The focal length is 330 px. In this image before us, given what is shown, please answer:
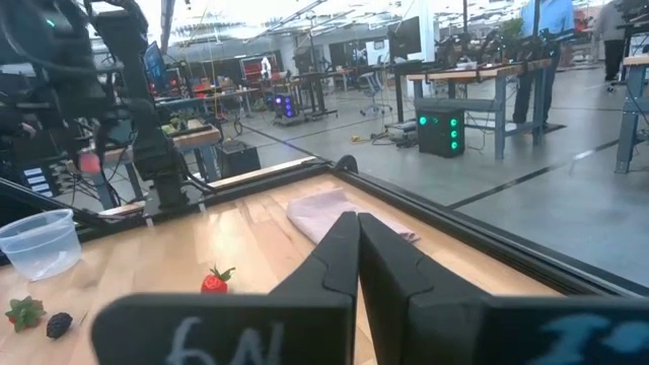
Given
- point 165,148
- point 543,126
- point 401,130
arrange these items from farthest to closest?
point 401,130, point 543,126, point 165,148

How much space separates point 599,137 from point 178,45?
5.249 metres

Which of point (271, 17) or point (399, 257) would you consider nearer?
point (399, 257)

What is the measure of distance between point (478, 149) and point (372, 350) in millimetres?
3887

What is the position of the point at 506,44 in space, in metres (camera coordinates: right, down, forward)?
(1.935, -1.441, 3.432)

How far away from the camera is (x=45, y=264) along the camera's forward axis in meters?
0.523

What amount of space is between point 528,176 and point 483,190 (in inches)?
19.32

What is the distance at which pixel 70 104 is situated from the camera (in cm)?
43.0

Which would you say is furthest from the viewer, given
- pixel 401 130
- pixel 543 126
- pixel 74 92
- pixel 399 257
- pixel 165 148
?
pixel 401 130

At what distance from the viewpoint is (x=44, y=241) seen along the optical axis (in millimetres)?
512

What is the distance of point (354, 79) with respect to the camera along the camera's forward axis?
5.198 meters

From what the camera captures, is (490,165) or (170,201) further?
(490,165)

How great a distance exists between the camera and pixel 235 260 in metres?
0.498

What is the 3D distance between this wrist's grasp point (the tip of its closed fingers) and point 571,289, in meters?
0.330

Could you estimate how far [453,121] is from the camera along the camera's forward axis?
3487mm

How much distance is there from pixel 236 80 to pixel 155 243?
15.382 feet

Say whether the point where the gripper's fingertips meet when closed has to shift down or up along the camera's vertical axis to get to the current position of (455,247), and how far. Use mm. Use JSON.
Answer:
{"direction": "down", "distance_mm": 71}

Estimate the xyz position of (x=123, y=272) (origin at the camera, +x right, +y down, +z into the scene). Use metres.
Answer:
(-0.314, 0.144, 0.511)

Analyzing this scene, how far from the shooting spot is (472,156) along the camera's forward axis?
3.560 meters

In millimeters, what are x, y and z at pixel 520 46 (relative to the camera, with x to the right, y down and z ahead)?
(2095, -1427, 3446)

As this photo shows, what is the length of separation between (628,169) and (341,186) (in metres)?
3.161

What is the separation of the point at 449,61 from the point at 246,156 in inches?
93.72

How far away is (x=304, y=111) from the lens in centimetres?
530.6

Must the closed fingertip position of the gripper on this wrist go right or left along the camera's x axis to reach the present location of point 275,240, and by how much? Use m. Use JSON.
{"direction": "left", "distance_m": 0.088}

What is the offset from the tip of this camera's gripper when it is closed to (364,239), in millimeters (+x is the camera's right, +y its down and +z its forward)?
(1, -2, -18)

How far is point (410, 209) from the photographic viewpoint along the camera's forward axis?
54.3 cm

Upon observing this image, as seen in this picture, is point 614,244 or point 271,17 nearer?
point 614,244
